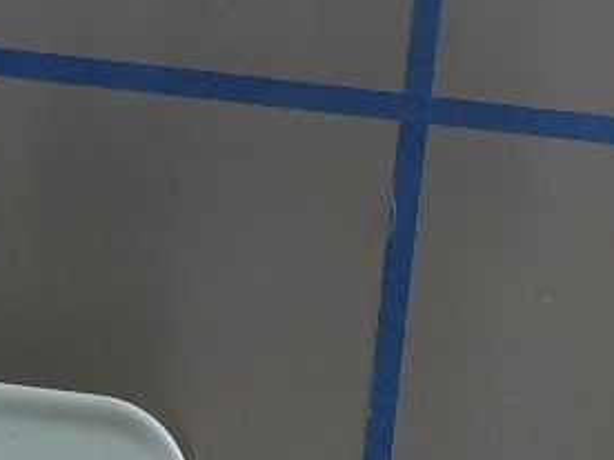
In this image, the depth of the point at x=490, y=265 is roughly 14.6 inches.
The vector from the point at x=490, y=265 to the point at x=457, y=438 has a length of 2.5 inches.
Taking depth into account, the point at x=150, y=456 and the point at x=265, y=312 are 2.6 inches apart.
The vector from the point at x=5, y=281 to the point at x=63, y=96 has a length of 2.7 inches.
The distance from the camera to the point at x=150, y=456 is 13.8 inches.
